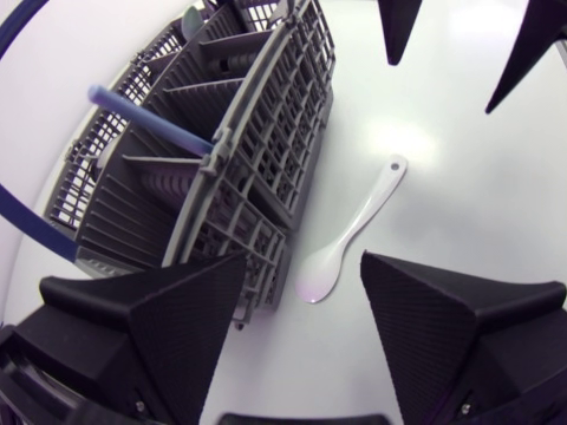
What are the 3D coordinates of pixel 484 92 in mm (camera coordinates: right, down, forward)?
(201, -118, 192)

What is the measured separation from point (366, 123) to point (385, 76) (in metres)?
0.071

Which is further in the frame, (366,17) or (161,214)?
(366,17)

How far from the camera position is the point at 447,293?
5.0 centimetres

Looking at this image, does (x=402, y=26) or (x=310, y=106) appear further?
(x=310, y=106)

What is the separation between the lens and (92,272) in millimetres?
124

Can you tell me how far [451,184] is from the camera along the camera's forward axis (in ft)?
0.573

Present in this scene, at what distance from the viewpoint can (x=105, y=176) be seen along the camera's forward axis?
15.0cm

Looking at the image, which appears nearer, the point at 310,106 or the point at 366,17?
the point at 310,106

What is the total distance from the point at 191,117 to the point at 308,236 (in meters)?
0.126

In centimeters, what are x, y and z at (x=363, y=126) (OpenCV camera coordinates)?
(7.0, -7.5, 22.1)

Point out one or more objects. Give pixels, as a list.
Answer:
- blue-handled utensil [149,118]

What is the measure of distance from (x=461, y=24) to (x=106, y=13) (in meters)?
0.745

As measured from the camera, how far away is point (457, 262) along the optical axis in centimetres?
15.3

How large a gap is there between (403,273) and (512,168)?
18.5cm

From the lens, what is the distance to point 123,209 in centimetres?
16.4

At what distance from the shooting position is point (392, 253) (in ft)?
0.565

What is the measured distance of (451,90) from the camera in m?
0.206
